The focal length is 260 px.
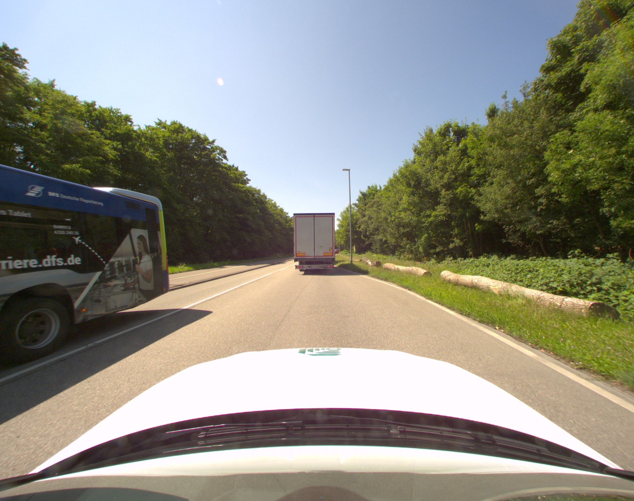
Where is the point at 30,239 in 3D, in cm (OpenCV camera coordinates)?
(-520, -19, 476)

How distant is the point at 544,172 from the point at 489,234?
46.0ft

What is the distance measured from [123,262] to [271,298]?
4180 millimetres

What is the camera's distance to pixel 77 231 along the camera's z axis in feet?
21.3

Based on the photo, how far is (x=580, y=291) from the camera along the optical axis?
22.7 feet

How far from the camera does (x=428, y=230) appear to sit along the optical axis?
20.2 meters

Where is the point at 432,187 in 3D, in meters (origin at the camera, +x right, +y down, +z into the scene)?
(7.85, -4.24, 17.84)

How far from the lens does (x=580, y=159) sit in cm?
728

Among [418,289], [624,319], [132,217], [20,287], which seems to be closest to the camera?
[20,287]

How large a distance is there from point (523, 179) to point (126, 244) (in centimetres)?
1459

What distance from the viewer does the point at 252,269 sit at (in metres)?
24.3

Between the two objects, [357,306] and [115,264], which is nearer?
[115,264]

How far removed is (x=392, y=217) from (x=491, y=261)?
15.6 meters

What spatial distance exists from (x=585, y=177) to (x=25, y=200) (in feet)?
40.2

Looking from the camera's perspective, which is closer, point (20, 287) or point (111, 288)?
point (20, 287)

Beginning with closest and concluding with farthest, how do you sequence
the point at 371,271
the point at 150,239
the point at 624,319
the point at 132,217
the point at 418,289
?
the point at 624,319, the point at 132,217, the point at 150,239, the point at 418,289, the point at 371,271

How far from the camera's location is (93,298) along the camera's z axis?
16.6 ft

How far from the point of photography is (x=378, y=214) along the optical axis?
118ft

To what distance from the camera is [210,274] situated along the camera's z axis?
19.1m

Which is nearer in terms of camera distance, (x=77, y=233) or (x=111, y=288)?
(x=111, y=288)

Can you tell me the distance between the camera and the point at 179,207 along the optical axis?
28.9m

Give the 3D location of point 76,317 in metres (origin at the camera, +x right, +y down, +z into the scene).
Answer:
(-4.45, 1.23, 4.86)

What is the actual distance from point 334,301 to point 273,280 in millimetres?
6243
